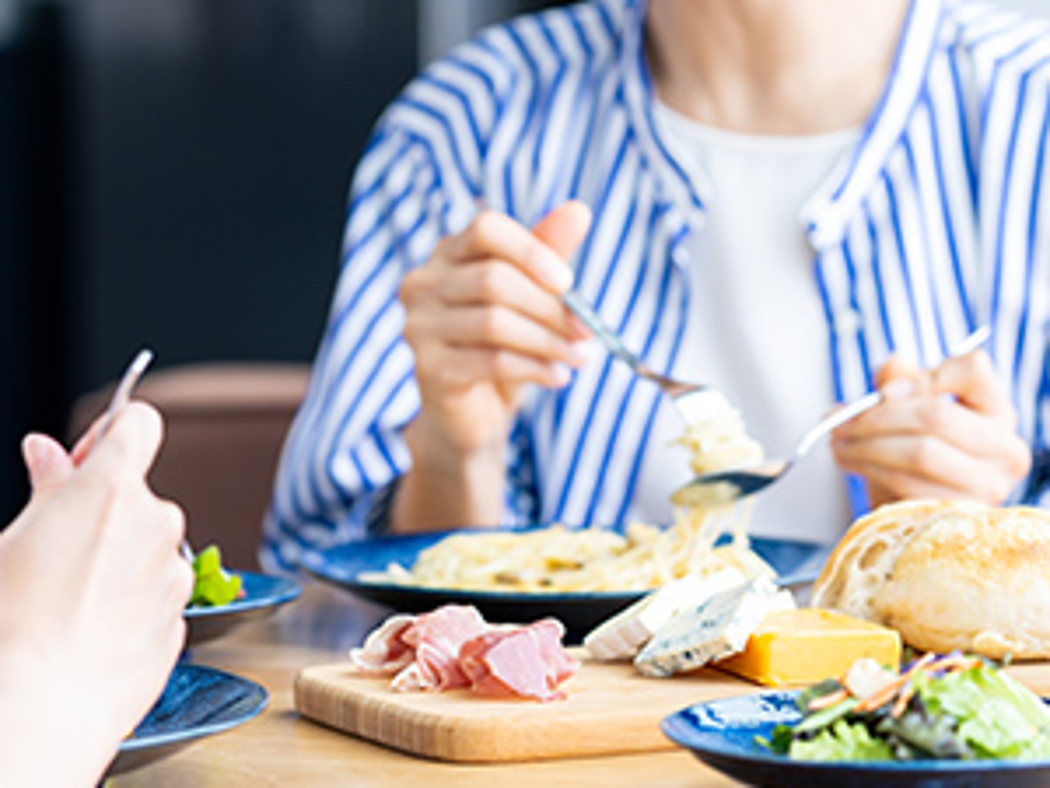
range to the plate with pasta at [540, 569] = 1.72m
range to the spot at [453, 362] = 1.87m
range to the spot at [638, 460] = 2.08m
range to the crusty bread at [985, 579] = 1.50m
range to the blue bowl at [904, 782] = 1.25m
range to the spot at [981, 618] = 1.50m
